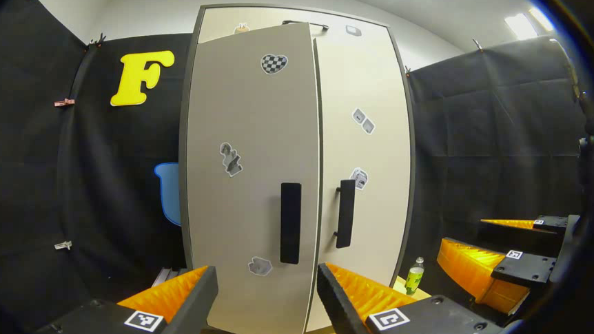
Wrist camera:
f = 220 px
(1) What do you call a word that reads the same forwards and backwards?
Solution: A word that reads the same in both directions is called a palindrome.
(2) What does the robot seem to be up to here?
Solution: It seems to be opening or closing the door of a tall pale cabinet.
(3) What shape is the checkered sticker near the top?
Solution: A heart shape.
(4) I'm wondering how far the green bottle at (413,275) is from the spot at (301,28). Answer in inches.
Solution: About 36.7 inches.
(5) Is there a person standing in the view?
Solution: No, there isn't a person in view.
